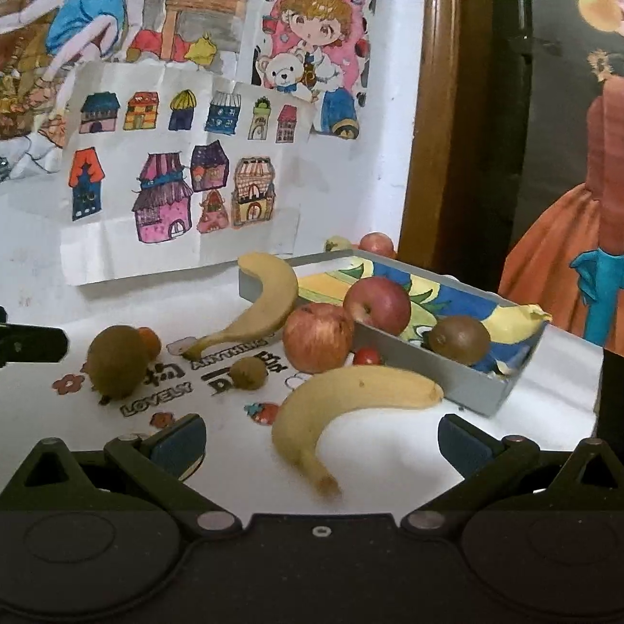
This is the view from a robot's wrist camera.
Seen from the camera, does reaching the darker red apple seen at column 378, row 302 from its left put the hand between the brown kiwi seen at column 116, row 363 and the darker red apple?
Yes
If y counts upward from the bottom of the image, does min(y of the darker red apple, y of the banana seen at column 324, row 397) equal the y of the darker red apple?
No
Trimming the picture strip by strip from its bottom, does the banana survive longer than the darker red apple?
No
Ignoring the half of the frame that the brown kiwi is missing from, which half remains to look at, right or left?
Left
